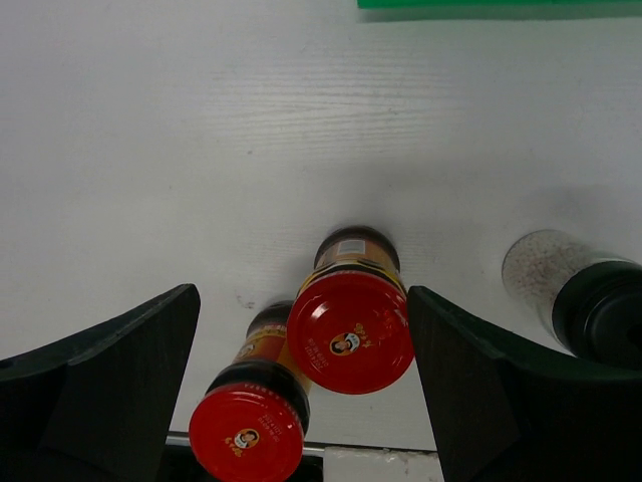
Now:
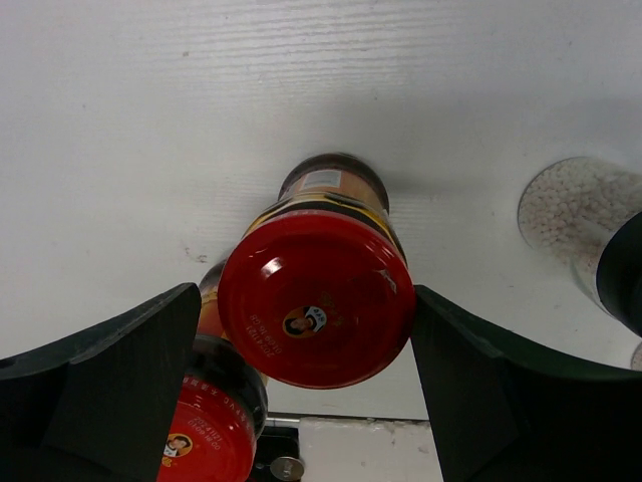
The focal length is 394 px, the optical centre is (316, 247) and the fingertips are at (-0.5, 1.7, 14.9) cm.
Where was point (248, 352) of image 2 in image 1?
[304, 366]
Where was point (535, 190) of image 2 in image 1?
[513, 254]
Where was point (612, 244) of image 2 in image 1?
[561, 293]
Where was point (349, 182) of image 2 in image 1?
[371, 249]
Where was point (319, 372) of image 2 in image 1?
[354, 380]
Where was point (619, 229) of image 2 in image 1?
[567, 282]
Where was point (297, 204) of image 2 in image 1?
[338, 266]
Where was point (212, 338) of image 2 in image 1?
[269, 362]
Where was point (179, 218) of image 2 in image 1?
[234, 273]
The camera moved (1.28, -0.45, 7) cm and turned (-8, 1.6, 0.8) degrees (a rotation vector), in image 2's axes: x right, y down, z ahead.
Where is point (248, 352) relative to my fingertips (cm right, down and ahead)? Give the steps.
Same point in image 1: (304, 366)
Lens distortion: small
Corrected for the turn = (304, 366) rotated by (8, -1.6, -0.8) degrees = (295, 308)
Parallax in x = 295 - 248 = 47 px
Pixels from centre = 295 - 316 = -21 px
Depth = (focal length * move right - pixels from centre * move ahead) / parallax = (394 * 1.28 - (-21) * 7) / 47 = (504.32 - (-147)) / 47 = 651.32 / 47 = 13.9 cm
Right of the camera = (x - centre x) * depth / focal length = (248 - 316) * 13.9 / 394 = -2.4 cm
Down from the camera = (y - centre y) * depth / focal length = (352 - 247) * 13.9 / 394 = 3.7 cm
Offset = (right, down, depth) - fingertips = (-2.4, 3.7, 13.9) - (-0.5, 1.7, 14.9) = (-1.9, 2.0, -1.0) cm
Is that point where the fingertips would close? yes
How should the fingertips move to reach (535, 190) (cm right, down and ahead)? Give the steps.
Same point in image 1: (513, 254)
Lens distortion: small
Corrected for the turn = (513, 254) rotated by (8, -1.6, -0.8) degrees = (501, 196)
Parallax in x = 501 - 535 = -34 px
Pixels from centre = 501 - 316 = 185 px
Depth = (focal length * move right - pixels from centre * move ahead) / parallax = (394 * 1.28 - 185 * 7) / (-34) = (504.32 - 1295) / (-34) = -790.68 / (-34) = 23.3 cm
Right of the camera = (x - centre x) * depth / focal length = (535 - 316) * 23.3 / 394 = 13.0 cm
Down from the camera = (y - centre y) * depth / focal length = (190 - 247) * 23.3 / 394 = -3.4 cm
Offset = (right, down, depth) - fingertips = (13.0, -3.4, 23.3) - (-0.5, 1.7, 14.9) = (13.5, -5.1, 8.4) cm
Is that point where the fingertips would close? no
